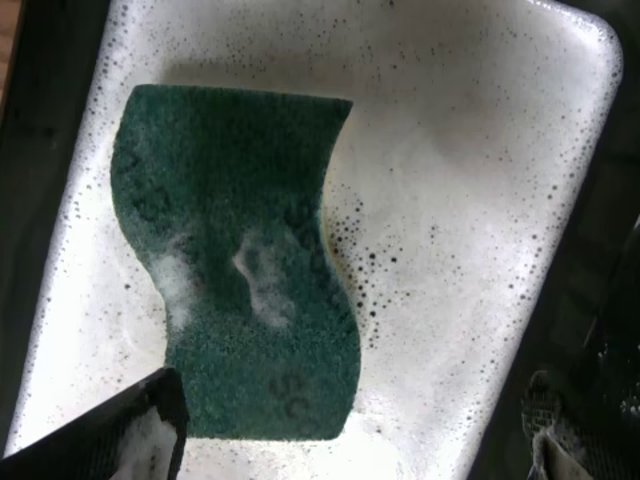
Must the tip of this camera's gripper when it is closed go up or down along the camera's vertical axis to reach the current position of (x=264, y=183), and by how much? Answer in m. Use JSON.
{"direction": "up", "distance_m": 0.052}

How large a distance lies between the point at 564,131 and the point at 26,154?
184 mm

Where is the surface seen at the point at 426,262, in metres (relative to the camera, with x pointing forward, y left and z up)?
(0.163, -0.041, -0.008)

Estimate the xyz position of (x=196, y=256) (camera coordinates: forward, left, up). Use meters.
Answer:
(0.140, 0.039, -0.005)

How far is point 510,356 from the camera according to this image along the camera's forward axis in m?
0.17

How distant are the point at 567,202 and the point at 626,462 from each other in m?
0.12

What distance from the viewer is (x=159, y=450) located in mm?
88

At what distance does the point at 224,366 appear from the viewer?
14.5 centimetres

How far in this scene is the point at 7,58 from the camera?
166 millimetres

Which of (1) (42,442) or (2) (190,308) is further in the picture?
(2) (190,308)

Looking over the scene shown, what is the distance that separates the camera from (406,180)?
0.519 ft

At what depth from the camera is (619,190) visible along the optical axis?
0.14m

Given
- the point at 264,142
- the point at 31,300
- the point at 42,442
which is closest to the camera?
the point at 42,442

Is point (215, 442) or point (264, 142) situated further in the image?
point (215, 442)

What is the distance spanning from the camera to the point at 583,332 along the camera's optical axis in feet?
0.44

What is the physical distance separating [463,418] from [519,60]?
140 mm

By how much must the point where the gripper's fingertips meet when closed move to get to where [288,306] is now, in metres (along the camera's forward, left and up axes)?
(0.047, 0.017, 0.013)

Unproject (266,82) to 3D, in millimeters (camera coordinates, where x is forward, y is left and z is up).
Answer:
(155, 19, 56)

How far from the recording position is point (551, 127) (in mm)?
154

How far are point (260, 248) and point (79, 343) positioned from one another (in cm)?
8.6

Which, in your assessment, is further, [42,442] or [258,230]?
[258,230]

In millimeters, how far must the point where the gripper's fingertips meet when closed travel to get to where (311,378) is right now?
53

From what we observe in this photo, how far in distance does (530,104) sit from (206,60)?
117 millimetres

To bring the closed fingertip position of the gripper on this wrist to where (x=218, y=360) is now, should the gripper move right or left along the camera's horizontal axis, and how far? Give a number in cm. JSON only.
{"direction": "left", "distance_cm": 4.0}

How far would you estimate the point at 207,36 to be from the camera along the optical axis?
6.02 inches

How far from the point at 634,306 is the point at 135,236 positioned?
190 millimetres

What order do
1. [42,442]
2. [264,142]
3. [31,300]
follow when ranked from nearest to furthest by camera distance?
[42,442] → [264,142] → [31,300]
